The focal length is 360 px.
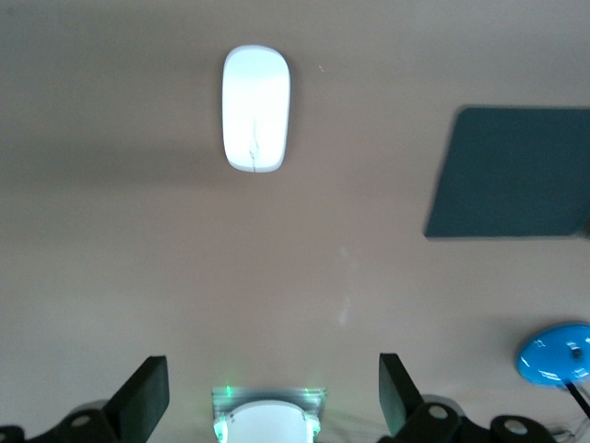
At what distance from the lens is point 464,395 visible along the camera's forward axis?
0.68 m

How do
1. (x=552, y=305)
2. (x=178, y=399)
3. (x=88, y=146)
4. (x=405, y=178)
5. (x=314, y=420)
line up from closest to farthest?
(x=88, y=146), (x=405, y=178), (x=552, y=305), (x=178, y=399), (x=314, y=420)

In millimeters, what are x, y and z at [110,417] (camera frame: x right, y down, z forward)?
(-59, 60, 111)

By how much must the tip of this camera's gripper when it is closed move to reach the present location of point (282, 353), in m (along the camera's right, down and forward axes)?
(-0.014, 0.138, 0.398)

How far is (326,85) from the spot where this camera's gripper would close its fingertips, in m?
0.26

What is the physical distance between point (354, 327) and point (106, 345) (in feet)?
1.21

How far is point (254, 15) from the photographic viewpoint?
0.968 feet

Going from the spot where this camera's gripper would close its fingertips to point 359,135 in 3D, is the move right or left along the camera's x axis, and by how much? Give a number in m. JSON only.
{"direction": "right", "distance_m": 0.073}

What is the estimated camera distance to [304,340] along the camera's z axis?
546 mm

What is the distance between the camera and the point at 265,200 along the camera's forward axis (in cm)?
40.0

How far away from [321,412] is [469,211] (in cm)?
47.3

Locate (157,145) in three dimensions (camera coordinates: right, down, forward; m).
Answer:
(-0.140, -0.080, 0.354)

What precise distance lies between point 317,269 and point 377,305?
0.12 meters

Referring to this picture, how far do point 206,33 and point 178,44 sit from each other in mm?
27

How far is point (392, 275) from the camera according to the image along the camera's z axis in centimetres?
48.1

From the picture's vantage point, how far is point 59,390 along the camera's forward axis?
1.893 ft

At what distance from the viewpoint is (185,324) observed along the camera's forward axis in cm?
50.9

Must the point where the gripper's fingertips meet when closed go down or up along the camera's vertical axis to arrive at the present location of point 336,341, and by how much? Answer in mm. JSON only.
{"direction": "down", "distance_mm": 118}

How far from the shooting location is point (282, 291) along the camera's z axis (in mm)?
484

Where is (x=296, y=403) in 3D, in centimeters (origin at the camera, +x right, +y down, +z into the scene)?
(-0.3, 32.6, 65.0)

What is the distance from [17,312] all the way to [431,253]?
1.823ft

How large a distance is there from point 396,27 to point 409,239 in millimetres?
241

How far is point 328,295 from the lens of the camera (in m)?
0.49

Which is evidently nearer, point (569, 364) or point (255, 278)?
point (255, 278)

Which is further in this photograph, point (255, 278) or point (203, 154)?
point (255, 278)

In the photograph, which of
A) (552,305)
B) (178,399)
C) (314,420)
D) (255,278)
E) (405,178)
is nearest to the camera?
(405,178)

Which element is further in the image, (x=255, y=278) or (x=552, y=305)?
(x=552, y=305)
